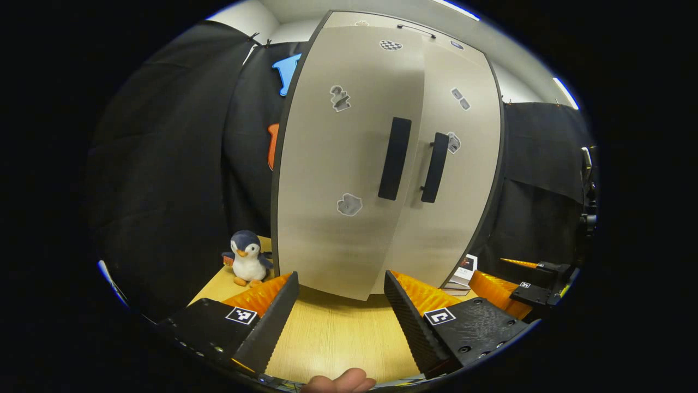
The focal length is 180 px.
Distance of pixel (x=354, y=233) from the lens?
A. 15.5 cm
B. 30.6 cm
B
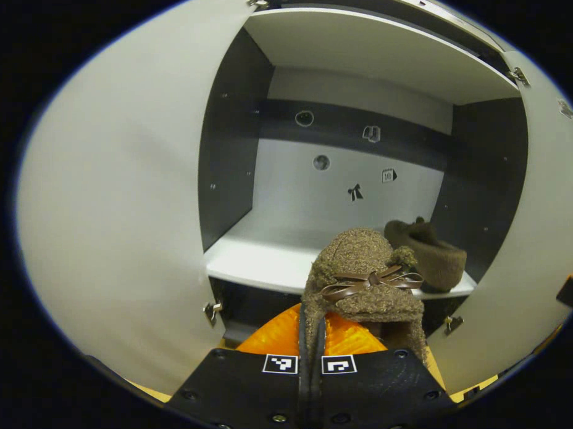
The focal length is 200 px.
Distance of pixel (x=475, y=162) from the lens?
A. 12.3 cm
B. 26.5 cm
B
